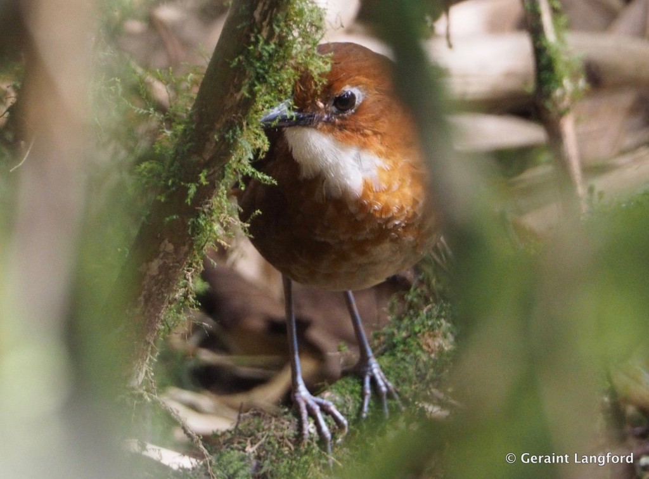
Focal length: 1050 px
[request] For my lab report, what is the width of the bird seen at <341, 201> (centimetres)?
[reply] I'd estimate 7.3 cm.
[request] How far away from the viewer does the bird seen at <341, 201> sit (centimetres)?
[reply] 39.2 cm from the camera.
